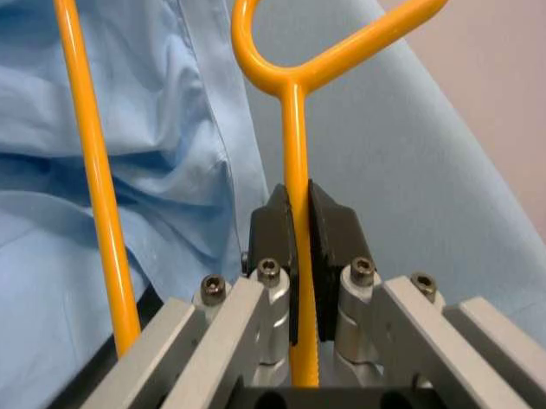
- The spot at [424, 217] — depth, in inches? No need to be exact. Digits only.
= 18
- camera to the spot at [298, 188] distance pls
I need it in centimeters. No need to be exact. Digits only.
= 13
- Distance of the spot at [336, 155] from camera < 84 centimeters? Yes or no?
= yes
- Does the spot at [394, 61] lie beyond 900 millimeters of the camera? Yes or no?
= no
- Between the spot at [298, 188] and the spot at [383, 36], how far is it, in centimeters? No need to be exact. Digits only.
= 7
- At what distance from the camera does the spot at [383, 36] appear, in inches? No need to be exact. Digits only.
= 5
